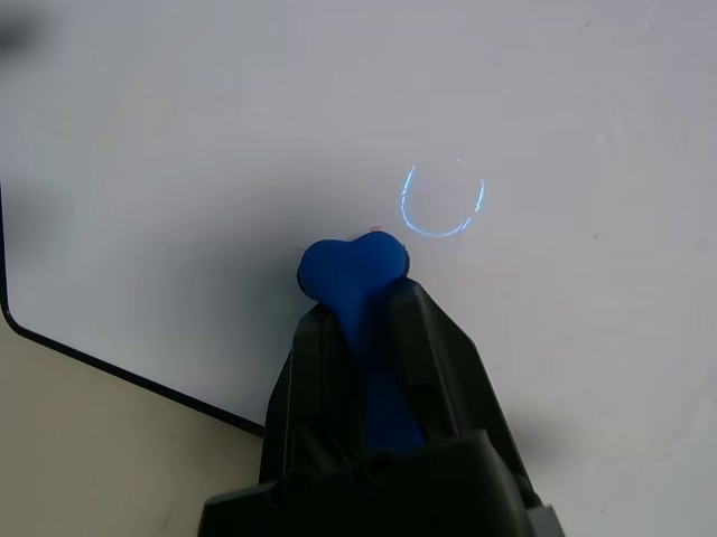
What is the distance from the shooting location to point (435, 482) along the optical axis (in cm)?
6.2

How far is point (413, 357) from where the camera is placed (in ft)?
0.298

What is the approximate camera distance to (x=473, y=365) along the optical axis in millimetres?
92

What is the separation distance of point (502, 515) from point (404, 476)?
14 millimetres

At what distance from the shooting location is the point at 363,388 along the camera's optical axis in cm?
11.2

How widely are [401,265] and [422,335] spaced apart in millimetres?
31

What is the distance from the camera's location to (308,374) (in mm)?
95

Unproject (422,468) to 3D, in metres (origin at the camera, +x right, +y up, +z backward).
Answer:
(0.010, -0.029, -0.063)

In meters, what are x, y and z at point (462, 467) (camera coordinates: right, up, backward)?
(0.016, -0.028, -0.062)

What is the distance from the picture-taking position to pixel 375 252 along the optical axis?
122mm

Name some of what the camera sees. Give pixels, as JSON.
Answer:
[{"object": "faint blue ring", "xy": [444, 200]}]

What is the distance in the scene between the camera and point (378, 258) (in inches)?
4.75

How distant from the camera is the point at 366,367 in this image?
0.112 metres
